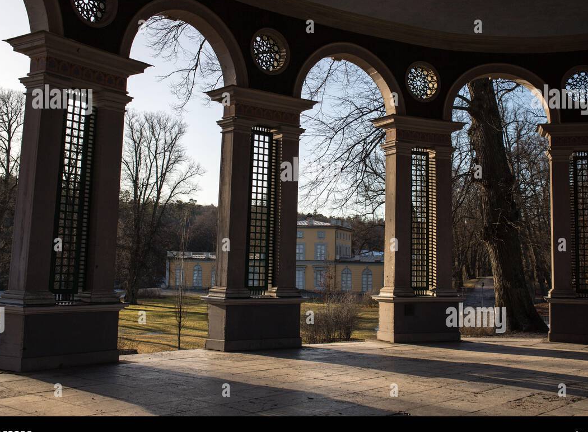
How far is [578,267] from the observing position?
14.4m

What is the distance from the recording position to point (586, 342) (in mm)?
13964

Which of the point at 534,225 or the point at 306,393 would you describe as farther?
the point at 534,225

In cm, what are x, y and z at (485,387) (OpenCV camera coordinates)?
(269, 242, 831)

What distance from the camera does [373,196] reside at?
19.1 metres

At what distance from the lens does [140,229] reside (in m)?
40.3

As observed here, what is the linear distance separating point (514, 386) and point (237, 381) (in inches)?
156

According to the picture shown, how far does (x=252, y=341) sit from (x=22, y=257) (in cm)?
468

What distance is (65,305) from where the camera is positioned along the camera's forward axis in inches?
372

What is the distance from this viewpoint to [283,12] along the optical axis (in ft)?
41.9

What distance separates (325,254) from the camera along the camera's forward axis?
6414cm

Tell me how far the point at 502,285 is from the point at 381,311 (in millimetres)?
5944

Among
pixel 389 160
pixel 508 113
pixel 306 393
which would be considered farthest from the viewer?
pixel 508 113

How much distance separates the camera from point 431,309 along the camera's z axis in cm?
1403

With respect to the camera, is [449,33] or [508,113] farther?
[508,113]

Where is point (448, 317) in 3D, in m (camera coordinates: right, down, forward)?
(3.71, 2.43, 14.09)

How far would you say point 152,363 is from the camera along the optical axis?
32.8 feet

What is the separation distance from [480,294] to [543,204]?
13.2 metres

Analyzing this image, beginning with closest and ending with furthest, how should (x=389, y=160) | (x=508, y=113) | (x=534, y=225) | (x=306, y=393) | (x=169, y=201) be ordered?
(x=306, y=393)
(x=389, y=160)
(x=534, y=225)
(x=508, y=113)
(x=169, y=201)

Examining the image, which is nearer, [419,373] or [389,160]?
[419,373]

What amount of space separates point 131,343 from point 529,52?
55.6 ft

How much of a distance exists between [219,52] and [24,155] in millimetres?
4589

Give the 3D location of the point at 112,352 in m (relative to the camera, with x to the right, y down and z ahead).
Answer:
(-3.01, 2.26, 9.93)
